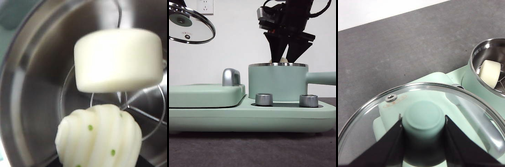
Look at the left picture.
the smooth loaf-shaped bun at pixel <118, 59> how wide
[cm]
Answer: 3.8
What size is the smooth loaf-shaped bun at pixel <118, 59> along its longest edge? [cm]
Answer: 5.9
In this picture, how far from the camera is the smooth loaf-shaped bun at pixel <118, 59>? [cm]
Answer: 12.4
Give the depth of the ridged bun at pixel <99, 155> relative to the camera. [cm]
Answer: 9.1
Compute the norm of the vector from the smooth loaf-shaped bun at pixel <118, 59> to the ridged bun at pixel <99, 155>. [cm]
Answer: 6.1
